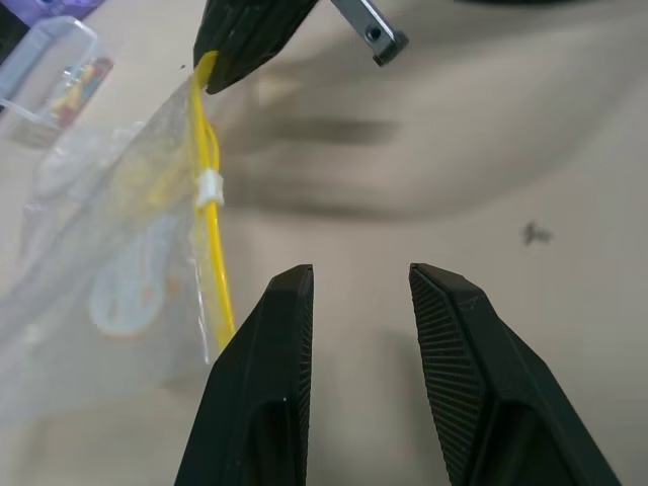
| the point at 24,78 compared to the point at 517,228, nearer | point at 517,228 |
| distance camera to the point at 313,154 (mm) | 187 |
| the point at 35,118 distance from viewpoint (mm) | 385 |
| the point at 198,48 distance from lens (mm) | 167 |
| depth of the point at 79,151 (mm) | 317 |
